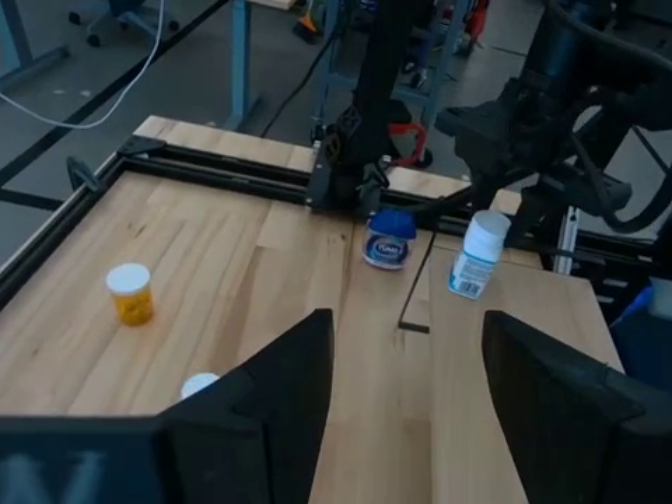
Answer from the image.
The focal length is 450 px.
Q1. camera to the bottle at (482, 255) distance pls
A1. 0.43 m.

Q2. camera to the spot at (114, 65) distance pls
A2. 3.16 m.

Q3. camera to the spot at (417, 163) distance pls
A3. 2.58 m.

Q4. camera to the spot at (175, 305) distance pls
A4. 0.60 m.

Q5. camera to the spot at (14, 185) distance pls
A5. 2.14 m.

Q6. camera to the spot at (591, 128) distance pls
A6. 0.63 m.

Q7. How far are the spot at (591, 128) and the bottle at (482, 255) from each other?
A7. 0.35 m.

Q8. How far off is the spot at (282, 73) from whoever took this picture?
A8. 3.41 m.

